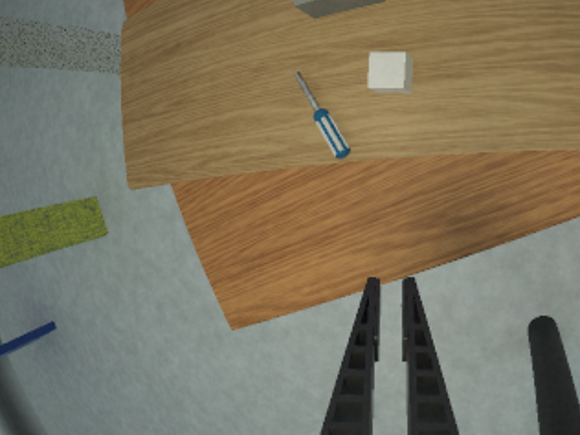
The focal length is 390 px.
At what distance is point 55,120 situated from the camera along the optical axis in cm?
188.1

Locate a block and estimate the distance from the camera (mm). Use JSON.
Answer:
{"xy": [390, 72], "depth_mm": 307}

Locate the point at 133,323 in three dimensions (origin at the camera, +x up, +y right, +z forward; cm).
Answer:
(-49.5, -78.9, 178.0)

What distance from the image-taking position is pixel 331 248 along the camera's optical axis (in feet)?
1.30

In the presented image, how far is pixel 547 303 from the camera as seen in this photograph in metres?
0.88

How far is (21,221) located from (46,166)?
2.449 feet

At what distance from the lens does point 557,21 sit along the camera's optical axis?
0.830 ft

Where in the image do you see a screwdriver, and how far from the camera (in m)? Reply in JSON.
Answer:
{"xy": [325, 123], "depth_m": 0.359}

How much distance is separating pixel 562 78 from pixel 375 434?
1.33 meters

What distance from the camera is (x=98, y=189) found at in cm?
173.3

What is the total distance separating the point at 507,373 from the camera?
3.165 ft

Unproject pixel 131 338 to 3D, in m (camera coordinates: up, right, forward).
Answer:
(-0.581, -0.827, 1.819)

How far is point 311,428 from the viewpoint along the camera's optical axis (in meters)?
1.36

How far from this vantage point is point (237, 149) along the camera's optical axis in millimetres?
434

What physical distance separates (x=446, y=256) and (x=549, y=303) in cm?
79.8
